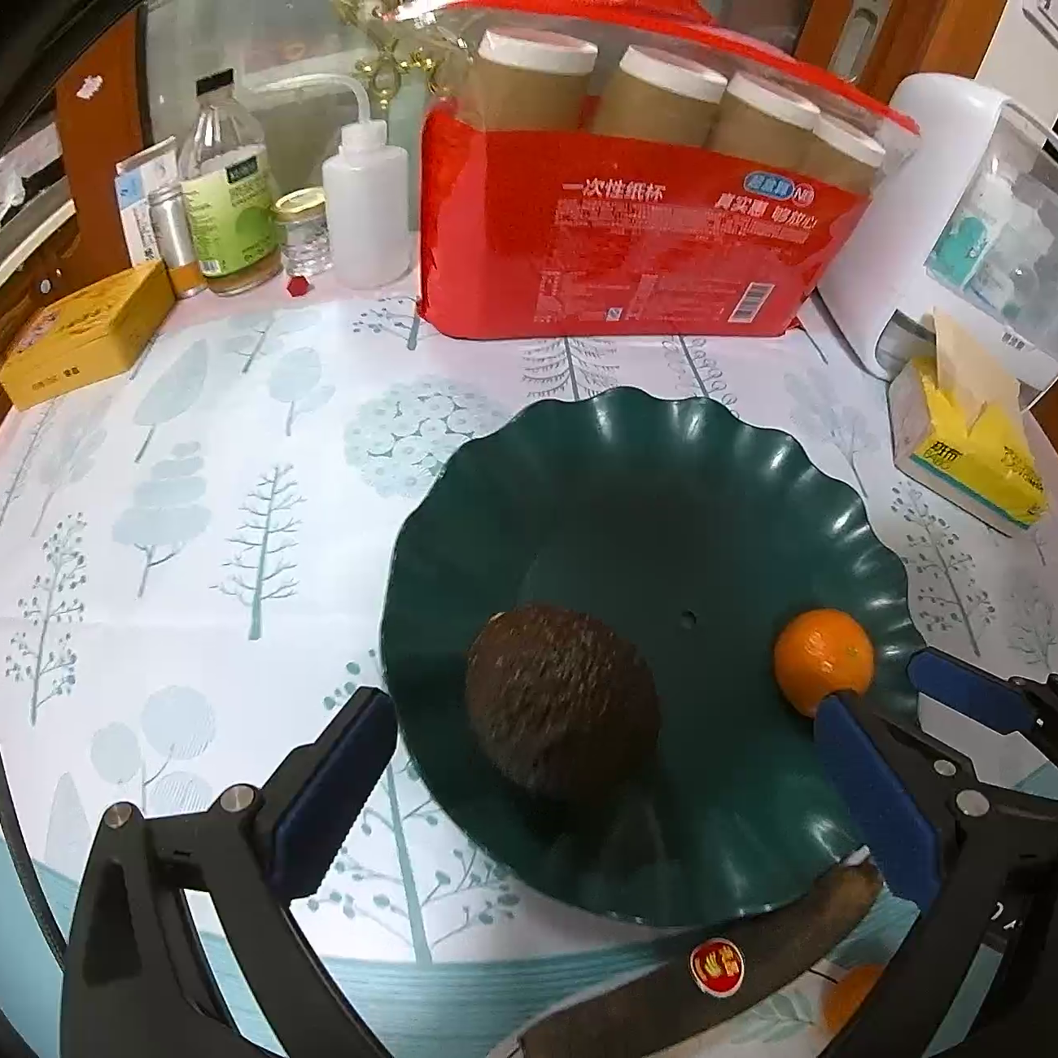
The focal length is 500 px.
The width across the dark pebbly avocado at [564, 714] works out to 6.1 centimetres.
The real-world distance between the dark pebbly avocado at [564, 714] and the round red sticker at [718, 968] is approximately 11.0 centimetres.
